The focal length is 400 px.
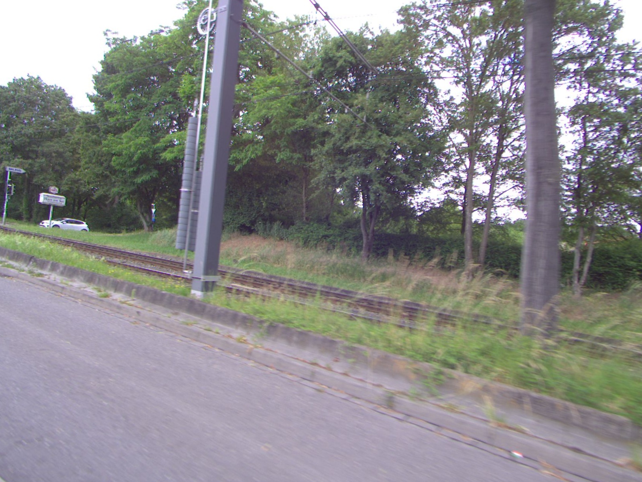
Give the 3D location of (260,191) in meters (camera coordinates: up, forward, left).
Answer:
(3.02, 25.44, 3.83)

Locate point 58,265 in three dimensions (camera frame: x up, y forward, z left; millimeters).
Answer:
(-536, 9132, 5815)

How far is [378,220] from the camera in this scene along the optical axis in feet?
70.8

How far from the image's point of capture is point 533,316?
184 inches

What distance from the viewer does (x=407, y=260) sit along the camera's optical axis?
19371 mm

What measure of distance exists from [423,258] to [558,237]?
14.5 metres

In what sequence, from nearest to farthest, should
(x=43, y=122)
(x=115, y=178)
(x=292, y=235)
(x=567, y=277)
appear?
1. (x=567, y=277)
2. (x=292, y=235)
3. (x=115, y=178)
4. (x=43, y=122)

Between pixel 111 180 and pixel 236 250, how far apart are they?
16343mm

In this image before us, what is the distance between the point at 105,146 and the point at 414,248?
2308cm

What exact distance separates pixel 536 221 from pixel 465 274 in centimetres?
1250

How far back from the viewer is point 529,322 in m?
4.74

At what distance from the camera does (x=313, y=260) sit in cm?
1861

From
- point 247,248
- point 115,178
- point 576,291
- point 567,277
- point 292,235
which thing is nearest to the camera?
point 576,291

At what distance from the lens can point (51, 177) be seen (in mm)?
41360

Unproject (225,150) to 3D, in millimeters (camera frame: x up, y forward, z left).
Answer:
(1729, 8028, 1890)

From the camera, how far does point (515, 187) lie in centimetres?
1828

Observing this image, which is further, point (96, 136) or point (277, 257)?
point (96, 136)

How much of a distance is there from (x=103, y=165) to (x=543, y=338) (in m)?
30.6

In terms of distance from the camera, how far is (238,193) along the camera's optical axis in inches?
1007

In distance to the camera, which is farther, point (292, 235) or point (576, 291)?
point (292, 235)

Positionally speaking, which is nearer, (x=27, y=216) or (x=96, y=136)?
(x=96, y=136)

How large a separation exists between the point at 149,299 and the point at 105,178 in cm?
2925

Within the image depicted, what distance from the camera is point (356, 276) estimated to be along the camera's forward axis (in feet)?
56.2
